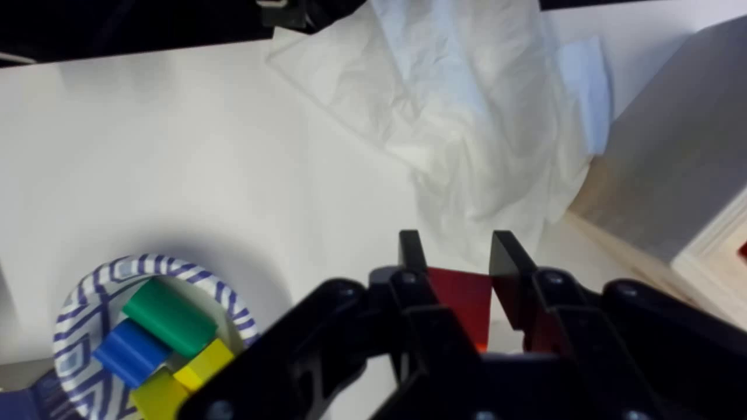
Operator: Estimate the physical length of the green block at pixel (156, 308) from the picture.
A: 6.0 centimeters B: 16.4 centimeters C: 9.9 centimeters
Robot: A
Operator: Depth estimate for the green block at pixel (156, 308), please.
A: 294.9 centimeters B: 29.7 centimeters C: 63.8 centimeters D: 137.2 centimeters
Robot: B
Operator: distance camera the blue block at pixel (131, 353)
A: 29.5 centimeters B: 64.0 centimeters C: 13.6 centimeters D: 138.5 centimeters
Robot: A
